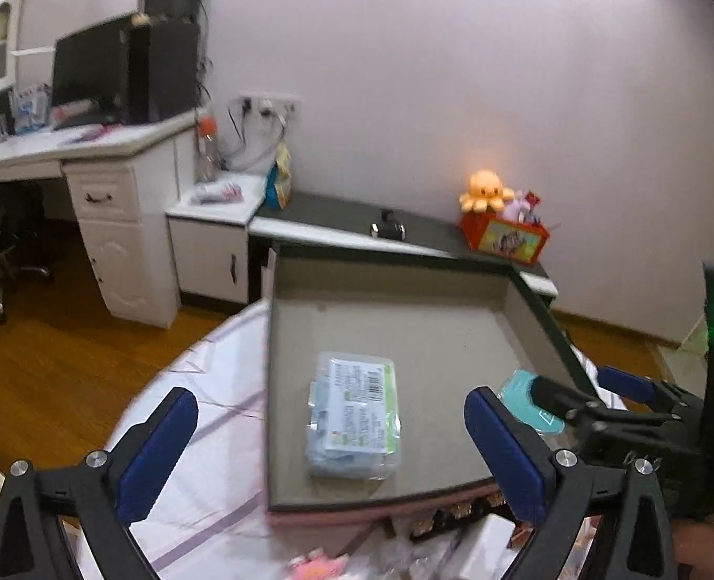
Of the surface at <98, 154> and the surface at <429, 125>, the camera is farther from the surface at <429, 125>.
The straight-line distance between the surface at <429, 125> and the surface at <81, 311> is 64.6 in.
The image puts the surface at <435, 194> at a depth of 50.5 in.
